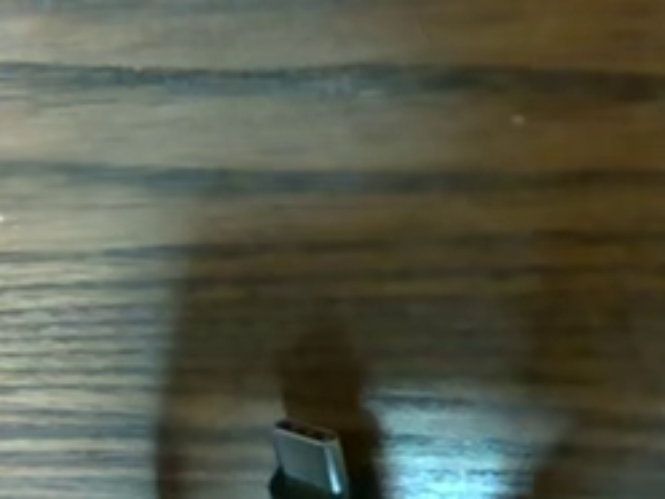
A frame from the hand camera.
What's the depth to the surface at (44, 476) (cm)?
10.3 cm
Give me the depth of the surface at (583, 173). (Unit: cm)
7.7 cm
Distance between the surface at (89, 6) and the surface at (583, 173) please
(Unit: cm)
4.7 cm
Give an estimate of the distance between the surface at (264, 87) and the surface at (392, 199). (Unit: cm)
1.6 cm
